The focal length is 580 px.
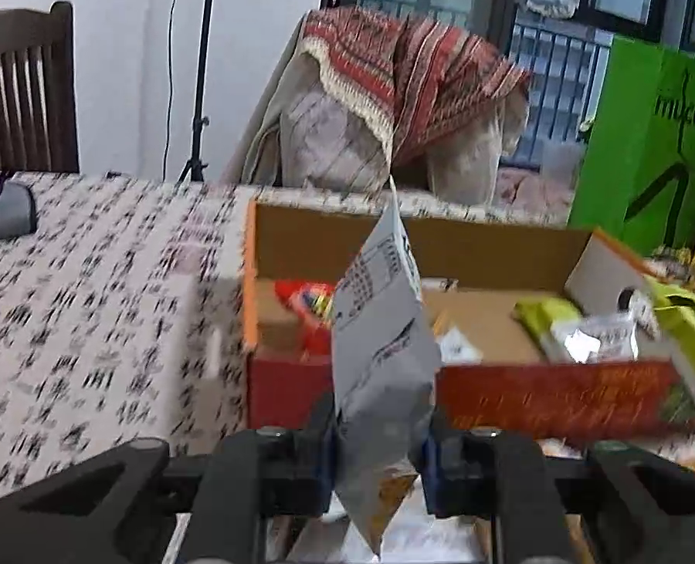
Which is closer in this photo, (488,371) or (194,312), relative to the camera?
(488,371)

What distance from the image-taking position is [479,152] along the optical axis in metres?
1.315

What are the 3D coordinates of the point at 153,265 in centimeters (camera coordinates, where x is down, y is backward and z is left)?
(-1.4, -49.8, 17.4)

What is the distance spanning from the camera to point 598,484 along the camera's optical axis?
0.085 meters

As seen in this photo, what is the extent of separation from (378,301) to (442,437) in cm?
3.3

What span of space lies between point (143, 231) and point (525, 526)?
1.795 ft

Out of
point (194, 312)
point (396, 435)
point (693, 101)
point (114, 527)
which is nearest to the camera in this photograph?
point (114, 527)

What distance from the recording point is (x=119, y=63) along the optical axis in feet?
4.967

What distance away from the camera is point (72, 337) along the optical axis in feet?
1.241

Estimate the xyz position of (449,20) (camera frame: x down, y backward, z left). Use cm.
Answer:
(-99.6, -201.7, -37.8)

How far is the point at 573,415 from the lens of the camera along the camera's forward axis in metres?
0.319

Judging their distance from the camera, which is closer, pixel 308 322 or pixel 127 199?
pixel 308 322

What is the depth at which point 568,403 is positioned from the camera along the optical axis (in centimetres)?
31.4

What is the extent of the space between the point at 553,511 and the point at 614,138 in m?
0.679

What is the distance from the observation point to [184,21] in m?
1.610

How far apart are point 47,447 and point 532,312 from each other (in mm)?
383

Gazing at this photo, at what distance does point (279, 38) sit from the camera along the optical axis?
1769 millimetres

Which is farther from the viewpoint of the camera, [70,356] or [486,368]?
[70,356]

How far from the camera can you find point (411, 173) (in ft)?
4.402

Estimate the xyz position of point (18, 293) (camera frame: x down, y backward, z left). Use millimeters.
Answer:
(11, -416, 268)

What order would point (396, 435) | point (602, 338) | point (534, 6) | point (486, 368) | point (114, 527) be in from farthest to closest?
point (534, 6), point (602, 338), point (486, 368), point (396, 435), point (114, 527)

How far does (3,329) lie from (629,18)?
4247mm

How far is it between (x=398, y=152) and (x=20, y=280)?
0.882 meters
